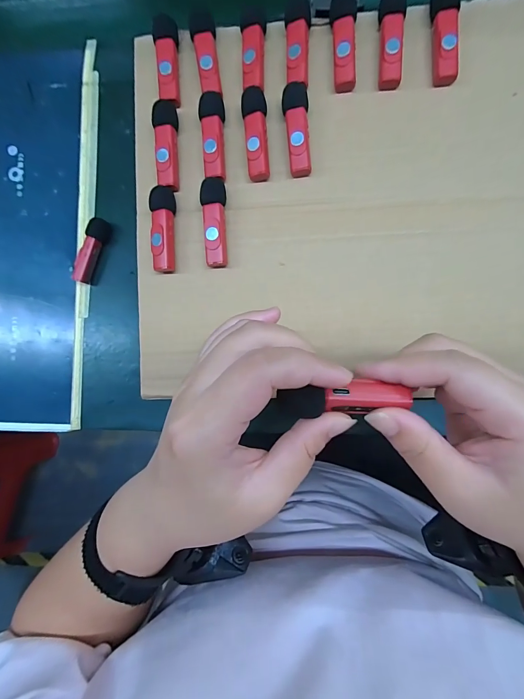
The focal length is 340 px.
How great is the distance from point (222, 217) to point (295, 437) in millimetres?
180

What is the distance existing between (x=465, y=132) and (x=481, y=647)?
339 millimetres

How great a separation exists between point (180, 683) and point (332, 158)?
34.8 centimetres

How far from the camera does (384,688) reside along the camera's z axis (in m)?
0.178

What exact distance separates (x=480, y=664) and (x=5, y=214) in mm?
521

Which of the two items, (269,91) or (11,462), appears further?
(11,462)

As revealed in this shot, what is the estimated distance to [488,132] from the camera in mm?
256

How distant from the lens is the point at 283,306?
0.264 meters

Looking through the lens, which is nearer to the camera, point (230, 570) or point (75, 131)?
point (230, 570)

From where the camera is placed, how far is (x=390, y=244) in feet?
0.854

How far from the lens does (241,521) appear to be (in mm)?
154

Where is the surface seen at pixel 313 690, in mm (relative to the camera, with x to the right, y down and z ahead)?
(27, 176, 175)

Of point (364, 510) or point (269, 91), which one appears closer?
point (269, 91)

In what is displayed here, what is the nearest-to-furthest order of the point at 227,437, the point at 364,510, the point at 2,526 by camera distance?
the point at 227,437 < the point at 364,510 < the point at 2,526

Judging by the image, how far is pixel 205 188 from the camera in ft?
0.850

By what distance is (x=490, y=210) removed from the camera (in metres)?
0.255

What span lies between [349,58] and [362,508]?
386mm

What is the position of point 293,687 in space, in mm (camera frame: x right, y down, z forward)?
(16, 174, 175)

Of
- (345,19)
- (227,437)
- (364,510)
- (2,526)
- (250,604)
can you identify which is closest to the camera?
(227,437)

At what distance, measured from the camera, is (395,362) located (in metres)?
0.162

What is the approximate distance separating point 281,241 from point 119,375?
0.209 m

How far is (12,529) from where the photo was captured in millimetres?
996

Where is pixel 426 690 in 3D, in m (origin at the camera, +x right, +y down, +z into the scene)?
(0.086, 0.178, 0.176)
